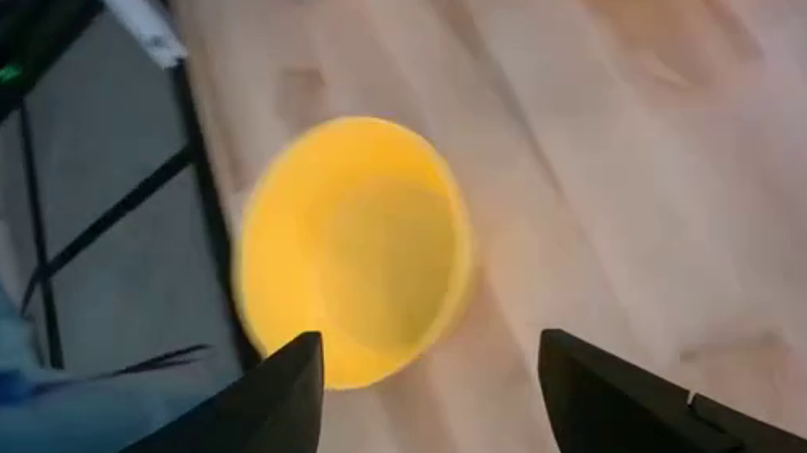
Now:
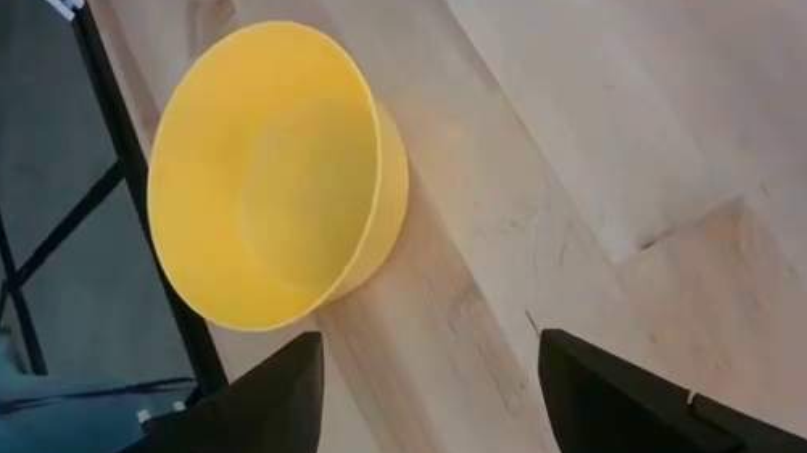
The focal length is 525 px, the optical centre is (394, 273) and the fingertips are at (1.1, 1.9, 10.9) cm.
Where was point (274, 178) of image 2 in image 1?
[351, 245]
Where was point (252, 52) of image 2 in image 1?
[345, 140]
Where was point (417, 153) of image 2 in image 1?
[486, 245]
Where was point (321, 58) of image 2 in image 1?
[408, 153]
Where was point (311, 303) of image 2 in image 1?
[387, 370]
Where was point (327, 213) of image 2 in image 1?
[398, 285]
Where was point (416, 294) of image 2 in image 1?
[470, 371]
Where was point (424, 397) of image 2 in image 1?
out of view
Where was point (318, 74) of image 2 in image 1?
[403, 164]
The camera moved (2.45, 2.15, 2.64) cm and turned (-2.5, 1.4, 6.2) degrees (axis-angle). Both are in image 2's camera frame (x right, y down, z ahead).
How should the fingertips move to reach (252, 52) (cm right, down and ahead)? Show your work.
Same point in image 1: (345, 140)
Lens distortion: small
Without the rotation = (345, 140) rotated by (2.5, -1.4, -6.2) degrees = (316, 122)
Shift in y = 122 - 52 = 70 px
Pixels from centre = 122 - 273 = -151 px
Depth = (focal length * move down - pixels from centre * move ahead) / shift = (525 * 2.15 - (-151) * 2.64) / 70 = (1128.75 - (-398.64)) / 70 = 1527.39 / 70 = 21.8 cm
Right of the camera = (x - centre x) * depth / focal length = (252 - 394) * 21.8 / 525 = -5.9 cm
Down from the camera = (y - centre y) * depth / focal length = (52 - 273) * 21.8 / 525 = -9.2 cm
Offset = (right, down, depth) - fingertips = (-5.9, -9.2, 21.8) - (1.1, 1.9, 10.9) = (-7.0, -11.1, 10.9) cm
Between the fingers? no
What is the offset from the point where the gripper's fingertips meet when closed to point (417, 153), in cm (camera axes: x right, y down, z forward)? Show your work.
Same point in image 1: (486, 245)
Lens distortion: small
Without the rotation = (486, 245) rotated by (2.5, -1.4, -6.2) degrees = (468, 213)
Shift in y = 213 - 153 = 60 px
Pixels from centre = 213 - 273 = -60 px
Depth = (focal length * move down - pixels from centre * move ahead) / shift = (525 * 2.15 - (-60) * 2.64) / 60 = (1128.75 - (-158.4)) / 60 = 1287.15 / 60 = 21.5 cm
Right of the camera = (x - centre x) * depth / focal length = (417 - 394) * 21.5 / 525 = 0.9 cm
Down from the camera = (y - centre y) * depth / focal length = (153 - 273) * 21.5 / 525 = -4.9 cm
Offset = (right, down, depth) - fingertips = (0.9, -4.9, 21.5) - (1.1, 1.9, 10.9) = (-0.2, -6.8, 10.6) cm
Between the fingers? no
